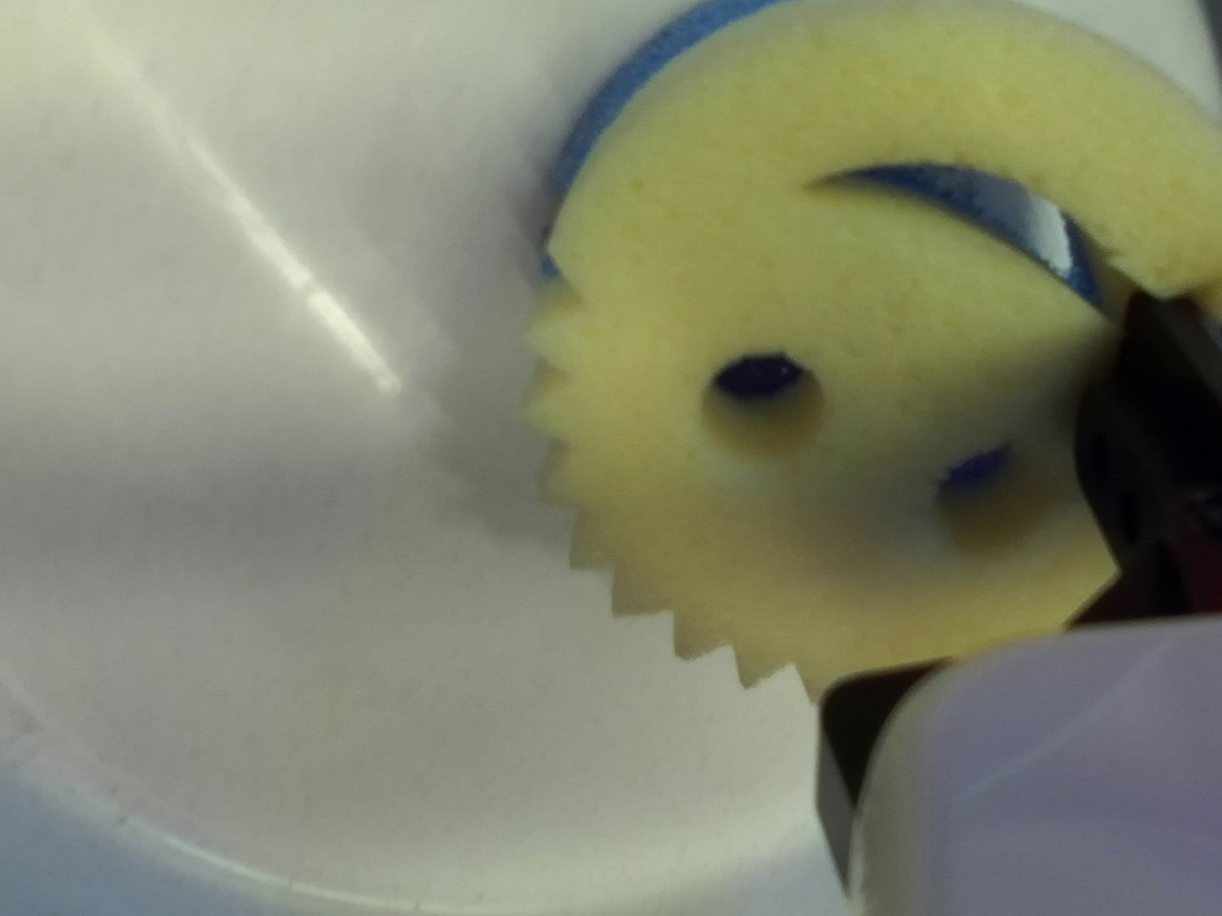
Operator: Judging by the image, how wide do you think the sponge is?
Robot: 0.073m
Operator: Who's farther from the camera here, the white plate or the sponge?
Robot: the white plate
Operator: What's the length of the vector from the white plate at (171,554) to the sponge at (862,262)?
Robot: 0.116m
